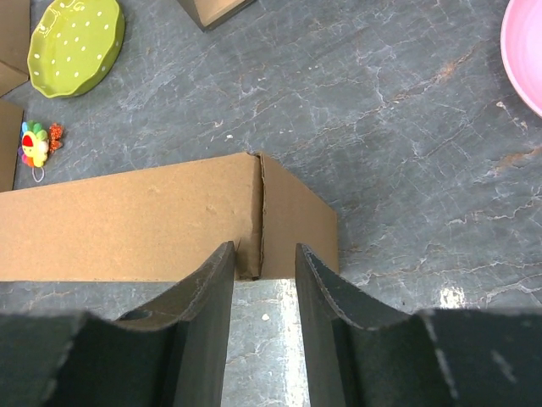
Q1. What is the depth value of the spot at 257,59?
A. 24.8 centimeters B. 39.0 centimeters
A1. B

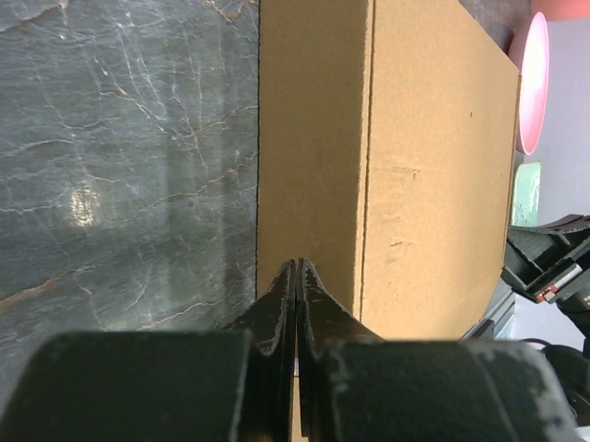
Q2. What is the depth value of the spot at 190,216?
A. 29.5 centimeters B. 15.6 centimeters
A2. B

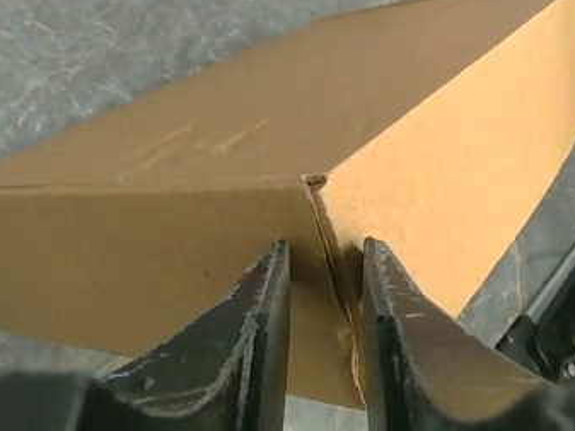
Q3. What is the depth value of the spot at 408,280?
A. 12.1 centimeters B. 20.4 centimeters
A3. A

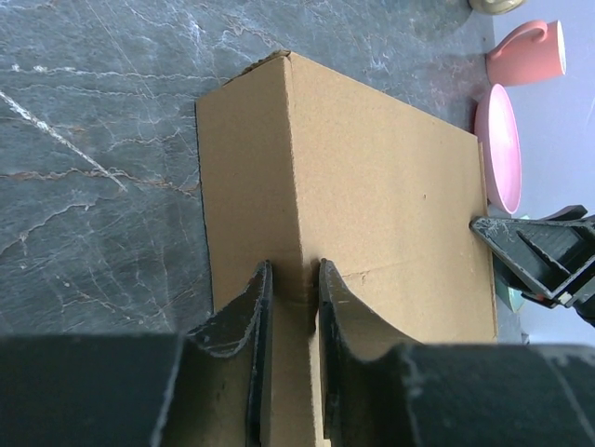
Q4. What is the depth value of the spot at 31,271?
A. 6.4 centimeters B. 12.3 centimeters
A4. B

